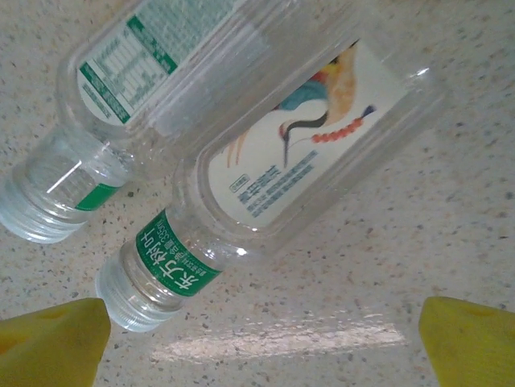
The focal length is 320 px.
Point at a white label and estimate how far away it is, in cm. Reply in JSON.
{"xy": [261, 172], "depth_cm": 11.4}
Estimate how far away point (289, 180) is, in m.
0.113
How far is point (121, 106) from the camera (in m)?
0.120
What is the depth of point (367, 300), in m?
0.169
